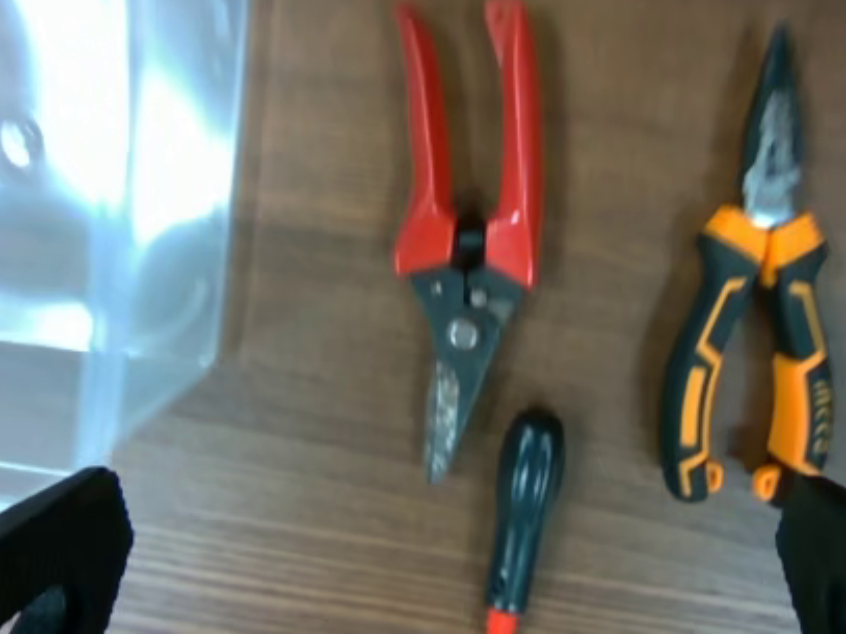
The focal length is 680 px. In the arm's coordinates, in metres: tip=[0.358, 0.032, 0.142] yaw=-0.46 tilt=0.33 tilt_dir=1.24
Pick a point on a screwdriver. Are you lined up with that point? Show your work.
Screwdriver: at (533, 443)
Going straight down, the gripper lands at: (476, 316)
Error right in the image ≈ 0.020 m
Error up in the image ≈ -0.043 m
Image right, in the arm's axes = (cos(yaw), sin(yaw)) = (cos(-0.46), sin(-0.46)) = (0.896, -0.444)
Image up, in the arm's axes = (-sin(yaw), cos(yaw)) = (0.444, 0.896)
Move = error right × image right + error up × image up = 0.020 × (0.896, -0.444) + (-0.043) × (0.444, 0.896) = (-0.001, -0.047) m
Goal = tip + move = (0.358, 0.032) + (-0.001, -0.047) = (0.357, -0.015) m
Length of the move = √((-0.001)² + (-0.047)²) = 0.047 m
Lined up (within 0.02 m)? 0.047 ≥ 0.02, so no
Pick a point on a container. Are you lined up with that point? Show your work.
Container: at (25, 13)
Going straight down, the gripper lands at: (476, 316)
Error right in the image ≈ -0.170 m
Error up in the image ≈ 0.110 m
Image right, in the arm's axes = (cos(yaw), sin(yaw)) = (cos(-0.46), sin(-0.46)) = (0.896, -0.444)
Image up, in the arm's axes = (-sin(yaw), cos(yaw)) = (0.444, 0.896)
Move = error right × image right + error up × image up = -0.170 × (0.896, -0.444) + 0.110 × (0.444, 0.896) = (-0.103, 0.174) m
Goal = tip + move = (0.358, 0.032) + (-0.103, 0.174) = (0.255, 0.206) m
Length of the move = √((-0.103)² + 0.174²) = 0.202 m
Lined up (within 0.02 m)? 0.202 ≥ 0.02, so no
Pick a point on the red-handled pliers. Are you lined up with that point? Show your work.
Red-handled pliers: at (468, 256)
Going straight down, the gripper lands at: (476, 316)
Error right in the image ≈ -0.002 m
Error up in the image ≈ 0.020 m
Image right, in the arm's axes = (cos(yaw), sin(yaw)) = (cos(-0.46), sin(-0.46)) = (0.896, -0.444)
Image up, in the arm's axes = (-sin(yaw), cos(yaw)) = (0.444, 0.896)
Move = error right × image right + error up × image up = -0.002 × (0.896, -0.444) + 0.020 × (0.444, 0.896) = (0.007, 0.019) m
Goal = tip + move = (0.358, 0.032) + (0.007, 0.019) = (0.365, 0.051) m
Length of the move = √(0.007² + 0.019²) = 0.02025 m
Lined up (within 0.02 m)? 0.02025 ≥ 0.02, so no
